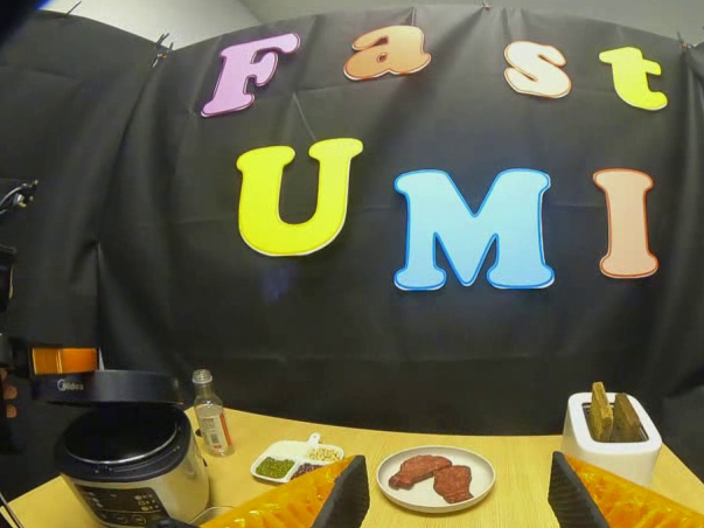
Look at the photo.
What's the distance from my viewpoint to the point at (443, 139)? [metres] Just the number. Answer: 0.853
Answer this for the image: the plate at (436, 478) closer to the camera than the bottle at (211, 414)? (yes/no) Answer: yes
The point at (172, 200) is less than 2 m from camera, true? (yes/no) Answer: yes
